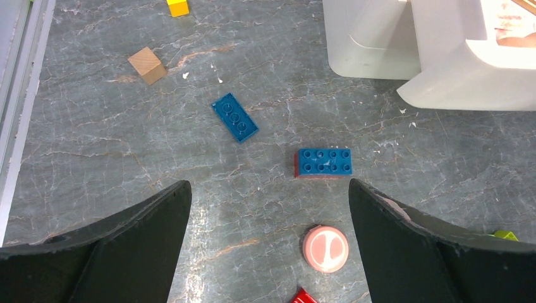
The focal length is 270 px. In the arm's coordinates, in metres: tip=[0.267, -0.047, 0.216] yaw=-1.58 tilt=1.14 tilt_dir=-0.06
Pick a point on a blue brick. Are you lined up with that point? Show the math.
Blue brick: pixel (243, 127)
Where the gripper would land if lowered straight down: (253, 207)
Error right in the picture ≈ -0.015 m
Error up in the picture ≈ 0.102 m
Picture right, in the arm's axes = (cos(yaw), sin(yaw)) = (cos(-1.58), sin(-1.58)) = (-0.009, -1.000)
Picture up, in the arm's axes = (-sin(yaw), cos(yaw)) = (1.000, -0.009)
Move = error right × picture right + error up × picture up = -0.015 × (-0.009, -1.000) + 0.102 × (1.000, -0.009) = (0.102, 0.014) m
Goal = tip + move = (0.267, -0.047) + (0.102, 0.014) = (0.369, -0.033) m
Length of the move = √(0.102² + 0.014²) = 0.103 m
Lined up (within 0.02 m)? 0.103 ≥ 0.02, so no
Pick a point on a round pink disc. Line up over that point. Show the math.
Round pink disc: pixel (324, 242)
Where the gripper would land if lowered straight down: (253, 207)
Error right in the picture ≈ 0.085 m
Error up in the picture ≈ -0.044 m
Picture right, in the arm's axes = (cos(yaw), sin(yaw)) = (cos(-1.58), sin(-1.58)) = (-0.009, -1.000)
Picture up, in the arm's axes = (-sin(yaw), cos(yaw)) = (1.000, -0.009)
Move = error right × picture right + error up × picture up = 0.085 × (-0.009, -1.000) + (-0.044) × (1.000, -0.009) = (-0.045, -0.085) m
Goal = tip + move = (0.267, -0.047) + (-0.045, -0.085) = (0.222, -0.132) m
Length of the move = √((-0.045)² + (-0.085)²) = 0.096 m
Lined up before moving (within 0.02 m)? 0.096 ≥ 0.02, so no
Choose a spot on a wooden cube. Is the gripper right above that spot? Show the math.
Wooden cube: pixel (144, 60)
Where the gripper would land if lowered straight down: (253, 207)
Error right in the picture ≈ -0.140 m
Error up in the picture ≈ 0.179 m
Picture right, in the arm's axes = (cos(yaw), sin(yaw)) = (cos(-1.58), sin(-1.58)) = (-0.009, -1.000)
Picture up, in the arm's axes = (-sin(yaw), cos(yaw)) = (1.000, -0.009)
Move = error right × picture right + error up × picture up = -0.140 × (-0.009, -1.000) + 0.179 × (1.000, -0.009) = (0.180, 0.138) m
Goal = tip + move = (0.267, -0.047) + (0.180, 0.138) = (0.447, 0.091) m
Length of the move = √(0.180² + 0.138²) = 0.227 m
Lined up (within 0.02 m)? 0.227 ≥ 0.02, so no
